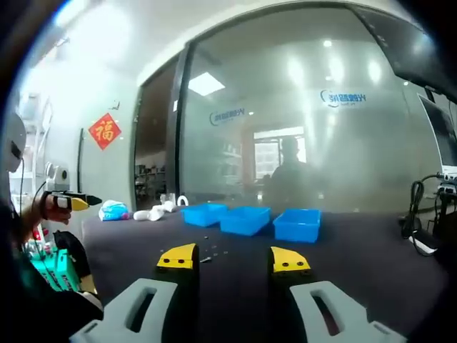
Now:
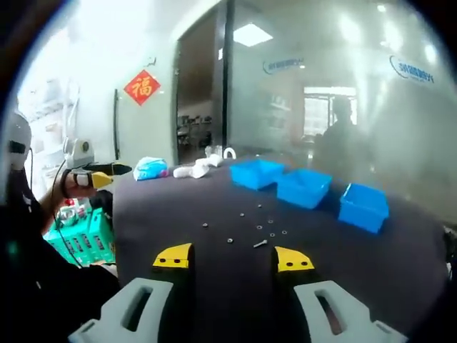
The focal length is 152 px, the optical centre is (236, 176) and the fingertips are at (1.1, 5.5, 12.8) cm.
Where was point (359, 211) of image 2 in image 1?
[293, 228]
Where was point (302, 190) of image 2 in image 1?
[242, 221]
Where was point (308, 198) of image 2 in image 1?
[248, 227]
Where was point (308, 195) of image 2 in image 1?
[248, 225]
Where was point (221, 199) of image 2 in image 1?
[174, 234]
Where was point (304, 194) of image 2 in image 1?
[244, 224]
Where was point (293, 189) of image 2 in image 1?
[235, 222]
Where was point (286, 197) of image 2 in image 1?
[229, 229]
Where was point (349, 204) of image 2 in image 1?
[281, 224]
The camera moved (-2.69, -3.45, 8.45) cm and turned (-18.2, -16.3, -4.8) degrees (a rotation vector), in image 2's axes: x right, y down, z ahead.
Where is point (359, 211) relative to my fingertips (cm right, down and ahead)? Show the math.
Same point in image 1: (293, 228)
Lens distortion: too large to triangulate
Depth: about 22.5 cm
Right of the camera: about 24.8 cm
Down from the camera: about 7.2 cm
Offset = (right, down, depth) - fingertips = (24.8, 7.2, 22.5) - (1.1, 5.5, 12.8) = (23.7, 1.7, 9.7) cm
Between the fingers? no
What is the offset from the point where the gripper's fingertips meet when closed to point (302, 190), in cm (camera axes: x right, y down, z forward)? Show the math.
Same point in image 1: (242, 221)
Lens distortion: too large to triangulate
Depth: about 32.6 cm
Right of the camera: about 15.2 cm
Down from the camera: about 3.3 cm
Offset = (right, down, depth) - fingertips = (15.2, 3.3, 32.6) - (1.1, 5.5, 12.8) = (14.1, -2.2, 19.8) cm
Between the fingers? no
